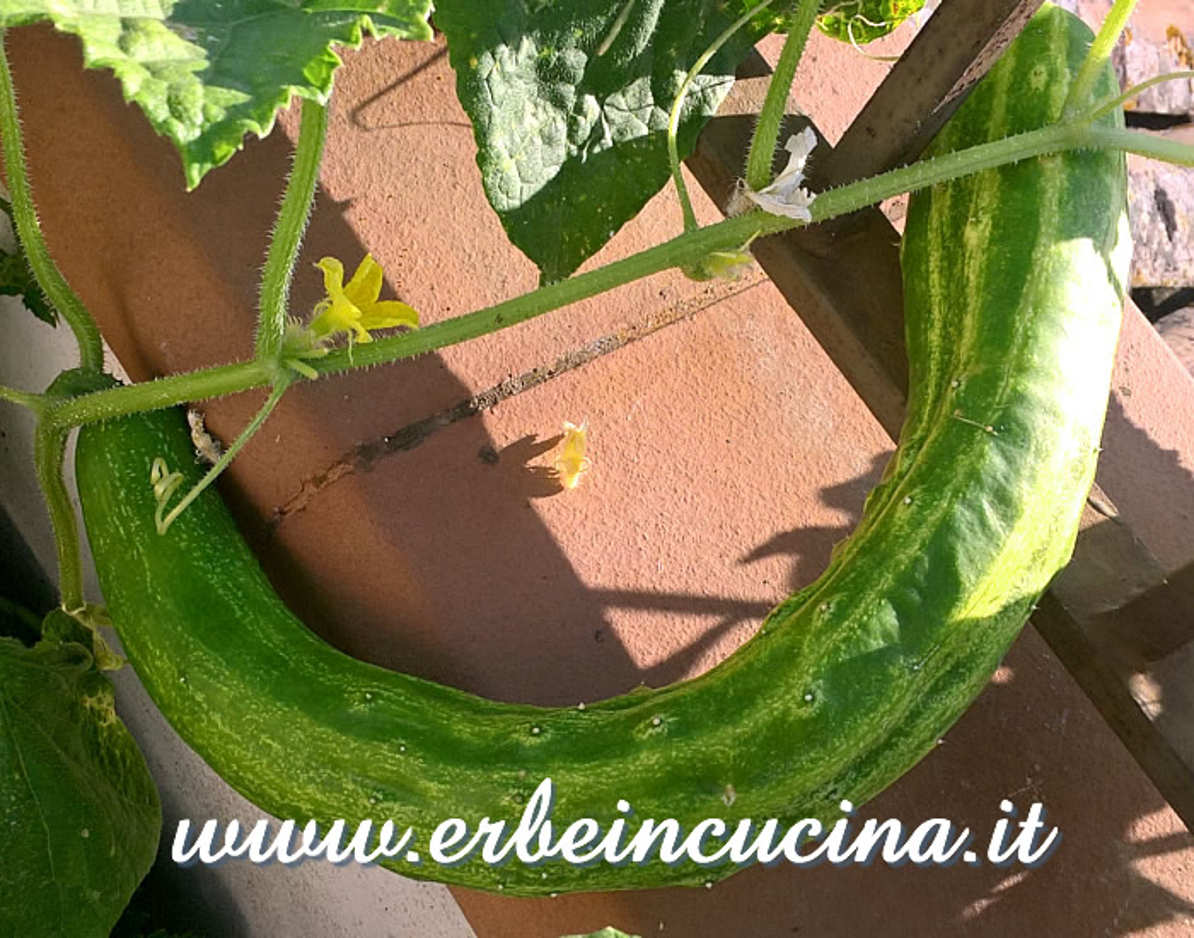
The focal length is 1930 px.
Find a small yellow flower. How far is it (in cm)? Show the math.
Pixel: (357, 302)
Opposite edges: (328, 295), (417, 321)
Size in pixels = sqrt((417 - 328)^2 + (321 - 295)^2) = 93 px
Physical size ≈ 2.4 cm
Depth = focal length * physical size / size in pixels = 1930 * 2.4 / 93 = 49.8 cm
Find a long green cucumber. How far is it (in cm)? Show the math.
Pixel: (811, 648)
Opposite edges: (231, 776), (1109, 376)
Size in pixels = sqrt((1109 - 231)^2 + (776 - 376)^2) = 965 px
Physical size ≈ 25.6 cm
Depth = focal length * physical size / size in pixels = 1930 * 25.6 / 965 = 51.2 cm
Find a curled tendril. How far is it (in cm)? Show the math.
Pixel: (162, 490)
Opposite edges: (161, 532), (164, 459)
Size in pixels = sqrt((164 - 161)^2 + (532 - 459)^2) = 73 px
Physical size ≈ 2.1 cm
Depth = focal length * physical size / size in pixels = 1930 * 2.1 / 73 = 55.5 cm
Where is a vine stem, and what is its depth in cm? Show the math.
Pixel: (290, 232)
Opposite edges: (263, 358), (318, 103)
Size in pixels = sqrt((318 - 263)^2 + (358 - 103)^2) = 261 px
Physical size ≈ 6.5 cm
Depth = focal length * physical size / size in pixels = 1930 * 6.5 / 261 = 48.1 cm
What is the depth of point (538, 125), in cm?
50.0
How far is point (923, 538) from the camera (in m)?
0.50
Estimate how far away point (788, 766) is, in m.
0.49
